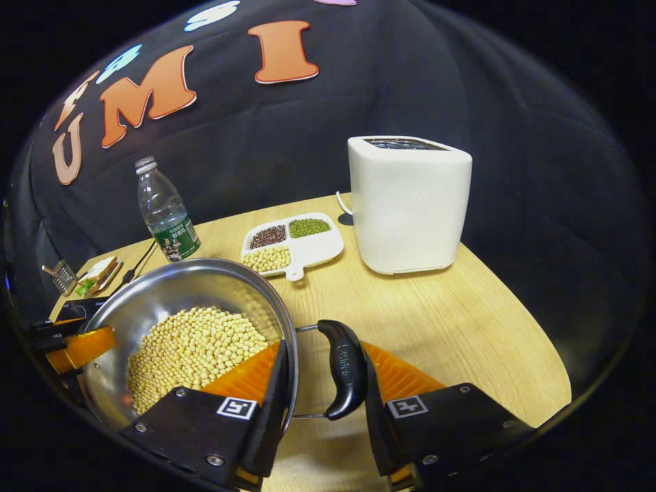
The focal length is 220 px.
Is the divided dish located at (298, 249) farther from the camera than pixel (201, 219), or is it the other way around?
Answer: Pixel (201, 219), I'd say.
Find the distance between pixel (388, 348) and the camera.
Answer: That's 16.9 centimeters.
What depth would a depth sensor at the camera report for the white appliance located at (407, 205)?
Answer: Its depth is about 18.9 centimeters.
